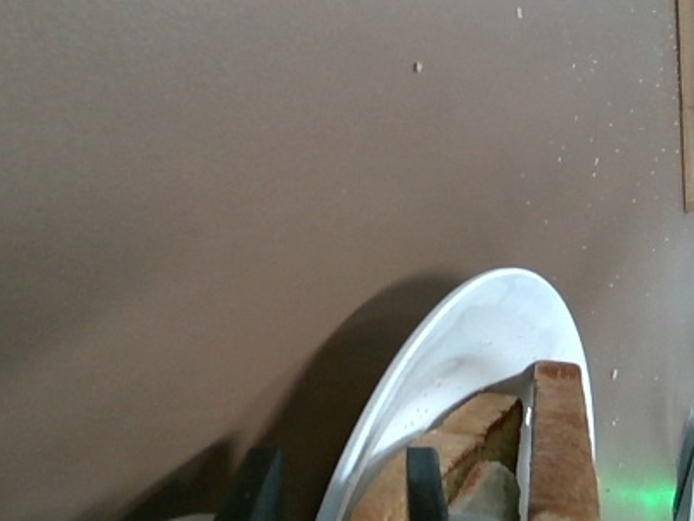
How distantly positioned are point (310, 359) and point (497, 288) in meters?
0.070

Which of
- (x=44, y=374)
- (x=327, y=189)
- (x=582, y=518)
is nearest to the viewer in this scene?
(x=44, y=374)

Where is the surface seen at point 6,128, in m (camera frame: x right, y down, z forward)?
(-0.061, -0.024, 0.122)

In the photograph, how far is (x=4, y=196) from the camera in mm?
122

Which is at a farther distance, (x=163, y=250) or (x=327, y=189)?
(x=327, y=189)

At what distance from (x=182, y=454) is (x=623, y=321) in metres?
0.410

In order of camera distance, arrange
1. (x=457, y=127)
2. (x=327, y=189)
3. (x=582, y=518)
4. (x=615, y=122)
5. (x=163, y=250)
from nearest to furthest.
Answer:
(x=163, y=250) < (x=582, y=518) < (x=327, y=189) < (x=457, y=127) < (x=615, y=122)

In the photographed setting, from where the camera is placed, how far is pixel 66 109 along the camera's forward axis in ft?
0.428

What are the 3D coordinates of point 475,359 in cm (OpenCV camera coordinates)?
(4.7, 3.6, 24.4)

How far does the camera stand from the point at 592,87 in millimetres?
399

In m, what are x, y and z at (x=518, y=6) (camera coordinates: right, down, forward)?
(0.080, -0.118, 0.302)

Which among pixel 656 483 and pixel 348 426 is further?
pixel 656 483

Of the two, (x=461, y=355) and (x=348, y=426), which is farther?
(x=461, y=355)

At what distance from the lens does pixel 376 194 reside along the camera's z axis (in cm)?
21.6

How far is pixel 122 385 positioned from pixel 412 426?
113mm

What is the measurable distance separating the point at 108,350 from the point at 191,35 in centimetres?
7.2

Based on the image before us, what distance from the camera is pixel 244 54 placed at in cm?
16.7

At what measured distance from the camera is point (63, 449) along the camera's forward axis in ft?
0.442

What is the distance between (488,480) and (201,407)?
9.8 cm

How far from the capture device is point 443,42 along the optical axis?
24.8 centimetres

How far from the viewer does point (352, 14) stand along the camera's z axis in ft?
0.658

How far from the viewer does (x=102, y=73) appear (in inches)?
5.36

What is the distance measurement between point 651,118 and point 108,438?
1.701 ft
